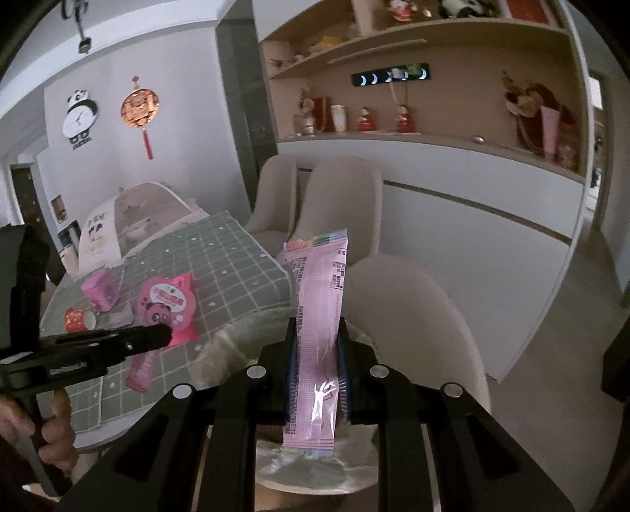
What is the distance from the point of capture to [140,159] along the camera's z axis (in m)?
1.566

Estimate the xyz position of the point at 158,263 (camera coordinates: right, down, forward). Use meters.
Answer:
(-0.470, -0.007, 0.618)

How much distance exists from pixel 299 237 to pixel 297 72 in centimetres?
105.1

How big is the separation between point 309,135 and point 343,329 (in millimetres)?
1483

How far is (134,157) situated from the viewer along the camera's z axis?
1.521 meters

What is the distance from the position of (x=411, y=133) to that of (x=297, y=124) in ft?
2.776

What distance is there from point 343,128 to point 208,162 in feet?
4.538

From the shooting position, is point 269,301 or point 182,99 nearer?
point 269,301

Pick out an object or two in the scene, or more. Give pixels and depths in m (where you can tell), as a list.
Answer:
- long pink snack wrapper (319, 299): 0.109 m
- pale wrapper (120, 317): 0.423 m
- red cup (78, 320)
- pink tub (99, 290)
- white cabinet (473, 221): 0.707 m

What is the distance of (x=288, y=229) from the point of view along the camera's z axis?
130.3cm

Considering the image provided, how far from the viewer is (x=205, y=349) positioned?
0.855 ft

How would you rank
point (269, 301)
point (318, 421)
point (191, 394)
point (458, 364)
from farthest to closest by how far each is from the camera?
point (269, 301) → point (458, 364) → point (318, 421) → point (191, 394)

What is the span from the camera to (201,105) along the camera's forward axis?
168.3cm

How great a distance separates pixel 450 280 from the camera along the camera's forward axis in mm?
891

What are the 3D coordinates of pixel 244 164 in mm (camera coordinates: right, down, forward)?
(-655, -927, 2033)

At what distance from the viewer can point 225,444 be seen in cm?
4.6

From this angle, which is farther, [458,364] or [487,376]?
[487,376]

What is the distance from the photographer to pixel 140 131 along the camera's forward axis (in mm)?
1452
